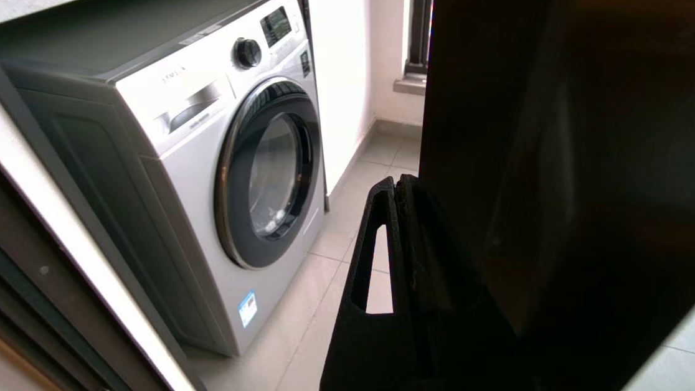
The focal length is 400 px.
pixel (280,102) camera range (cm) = 96.8
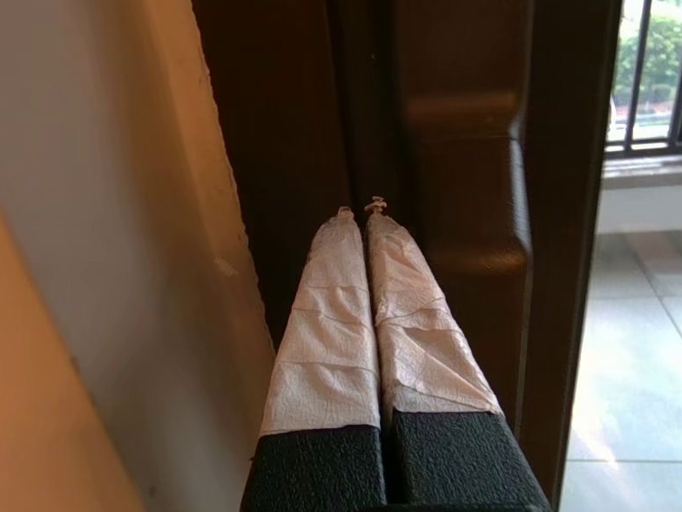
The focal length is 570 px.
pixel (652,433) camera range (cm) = 132.3
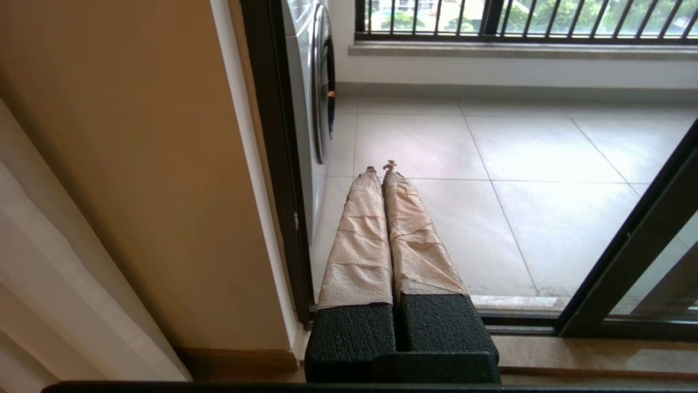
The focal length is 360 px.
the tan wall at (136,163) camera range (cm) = 51.4
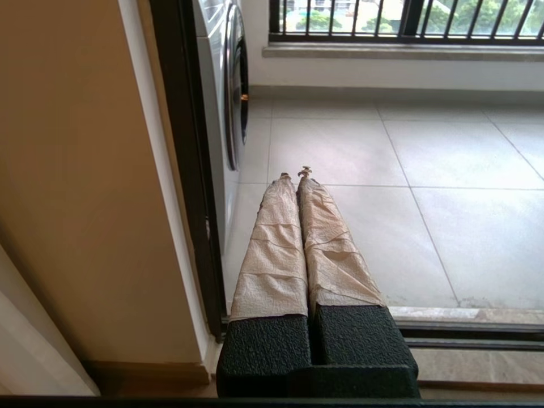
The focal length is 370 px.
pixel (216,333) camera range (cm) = 92.0
